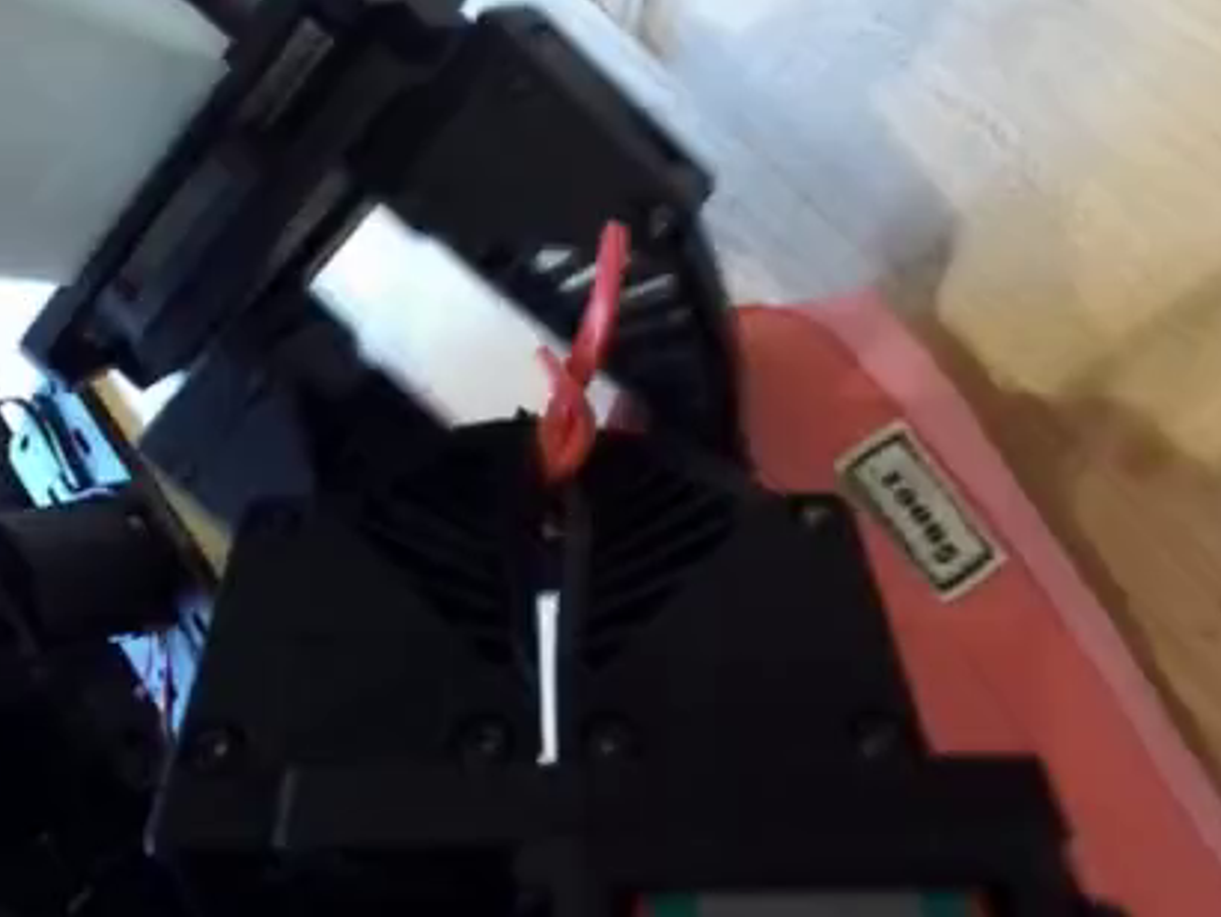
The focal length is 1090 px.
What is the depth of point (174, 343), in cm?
20.2
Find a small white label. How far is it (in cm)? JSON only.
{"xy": [891, 474], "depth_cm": 23.1}
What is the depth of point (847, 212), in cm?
29.3
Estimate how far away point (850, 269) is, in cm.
29.3
